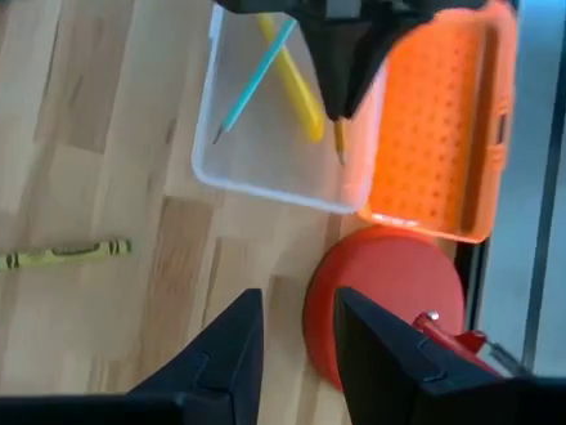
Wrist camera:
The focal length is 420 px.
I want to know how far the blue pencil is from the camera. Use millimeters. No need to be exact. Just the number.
317
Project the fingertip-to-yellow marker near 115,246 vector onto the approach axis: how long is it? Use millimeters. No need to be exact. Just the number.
163
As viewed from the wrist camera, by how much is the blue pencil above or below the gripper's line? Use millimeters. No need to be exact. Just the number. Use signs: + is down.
-91
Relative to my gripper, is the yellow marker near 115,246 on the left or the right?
left
